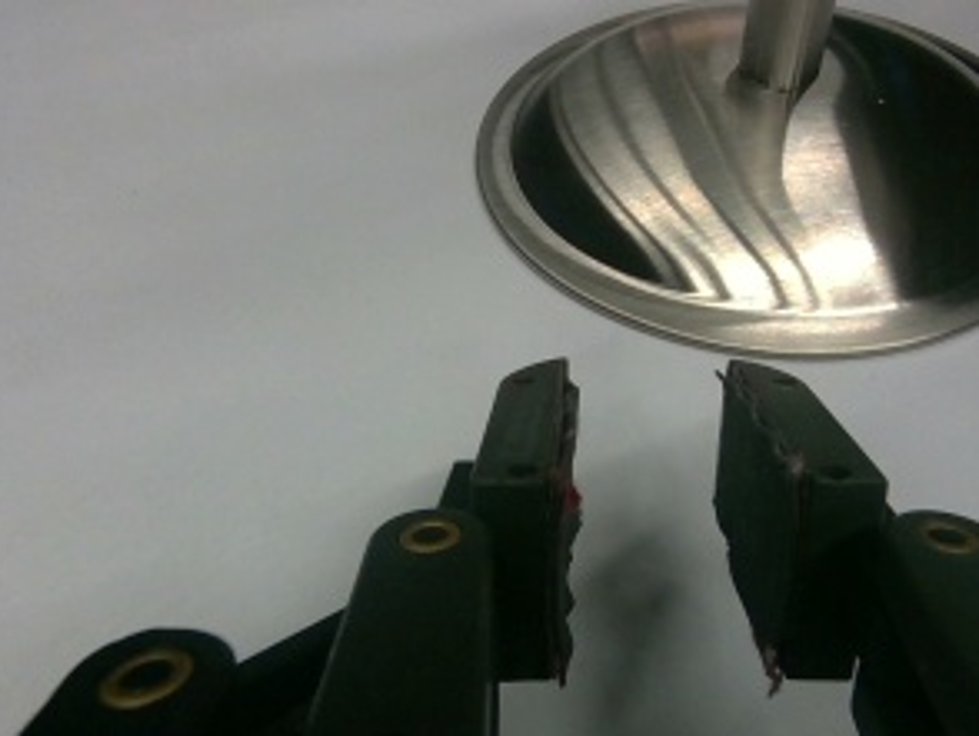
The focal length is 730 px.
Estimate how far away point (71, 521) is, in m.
0.127
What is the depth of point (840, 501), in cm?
6.1
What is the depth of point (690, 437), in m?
0.133
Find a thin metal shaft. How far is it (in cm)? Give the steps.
Location: (787, 58)
Opposite edges: (743, 37), (819, 48)
Apparent span = sqrt((819 - 743)^2 + (48 - 37)^2) = 77 px
Actual span ≈ 1.7 cm
Distance = focal length * actual span / apparent span = 730 * 1.7 / 77 = 16.1 cm
